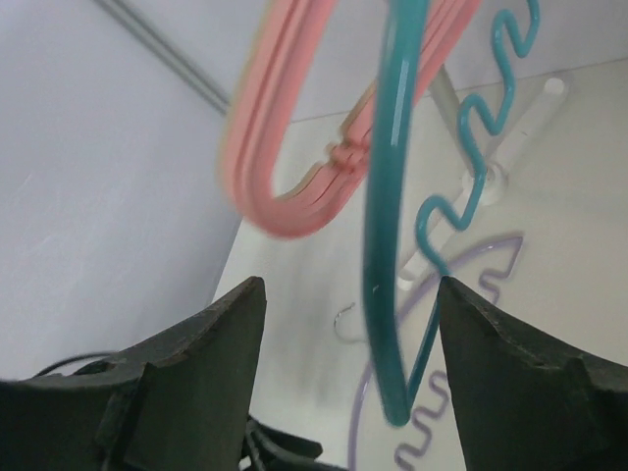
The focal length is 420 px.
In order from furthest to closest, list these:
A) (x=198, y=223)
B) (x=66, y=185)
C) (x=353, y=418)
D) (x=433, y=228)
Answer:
(x=198, y=223)
(x=66, y=185)
(x=433, y=228)
(x=353, y=418)

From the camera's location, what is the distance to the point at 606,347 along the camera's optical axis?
0.416 metres

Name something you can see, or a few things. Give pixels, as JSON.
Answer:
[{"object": "pink hangers", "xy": [253, 182]}]

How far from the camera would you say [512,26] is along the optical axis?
0.545 meters

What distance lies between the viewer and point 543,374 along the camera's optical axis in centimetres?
6.6

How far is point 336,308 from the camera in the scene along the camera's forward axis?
645 mm

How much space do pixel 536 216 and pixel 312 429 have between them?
0.414 metres

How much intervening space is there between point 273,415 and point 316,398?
0.078 meters

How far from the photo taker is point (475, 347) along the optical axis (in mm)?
101

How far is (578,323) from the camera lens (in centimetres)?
44.1

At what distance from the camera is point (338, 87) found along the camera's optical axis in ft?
2.579

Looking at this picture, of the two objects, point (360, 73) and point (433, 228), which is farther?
point (360, 73)

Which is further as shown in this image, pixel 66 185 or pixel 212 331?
pixel 66 185

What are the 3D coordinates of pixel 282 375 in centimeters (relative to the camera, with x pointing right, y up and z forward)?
(-4.7, -21.2, 64.8)

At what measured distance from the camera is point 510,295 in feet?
1.638

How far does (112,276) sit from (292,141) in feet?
1.400

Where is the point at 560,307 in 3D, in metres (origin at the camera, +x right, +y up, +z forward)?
(0.284, -0.083, 0.459)

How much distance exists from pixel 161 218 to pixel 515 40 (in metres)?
0.673
